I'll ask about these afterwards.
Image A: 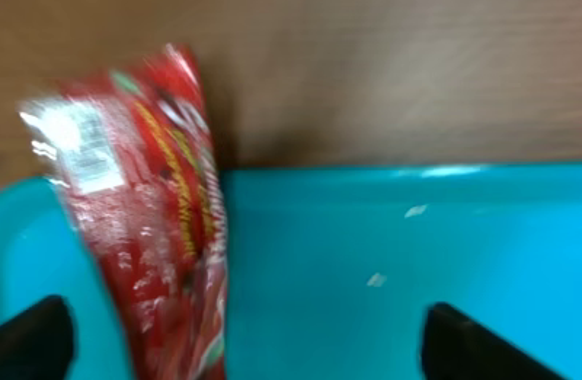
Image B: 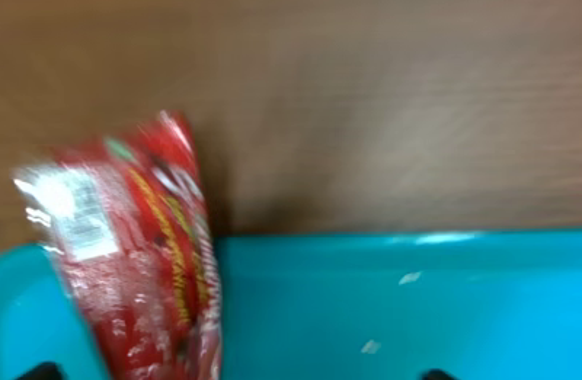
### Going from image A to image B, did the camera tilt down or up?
Up

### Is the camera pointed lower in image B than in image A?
No

